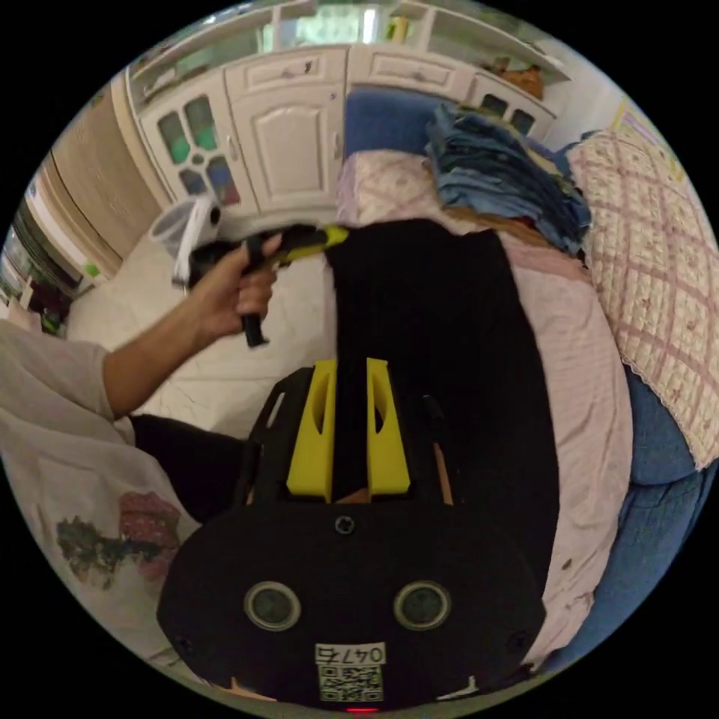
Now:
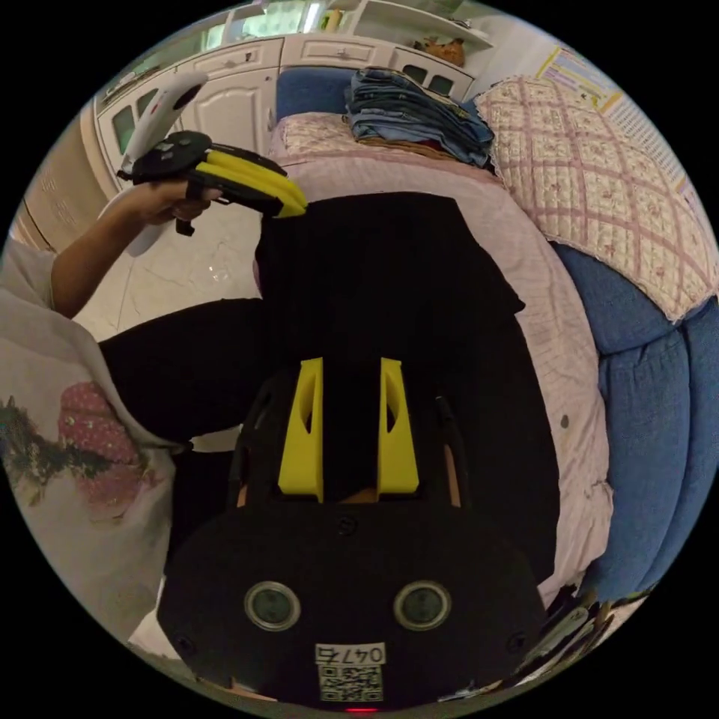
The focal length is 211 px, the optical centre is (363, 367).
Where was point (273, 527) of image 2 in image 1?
on the gripper
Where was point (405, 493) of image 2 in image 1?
on the gripper
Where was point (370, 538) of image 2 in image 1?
on the gripper
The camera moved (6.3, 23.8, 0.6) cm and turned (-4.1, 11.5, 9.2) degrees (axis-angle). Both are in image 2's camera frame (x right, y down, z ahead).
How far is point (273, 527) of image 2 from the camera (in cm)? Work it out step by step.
Same point in image 1: it moves with the camera, so can't triangulate
Depth by eye ≈ 4.3 cm
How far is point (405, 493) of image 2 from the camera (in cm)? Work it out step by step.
Same point in image 1: it moves with the camera, so can't triangulate
Depth by eye ≈ 6.0 cm
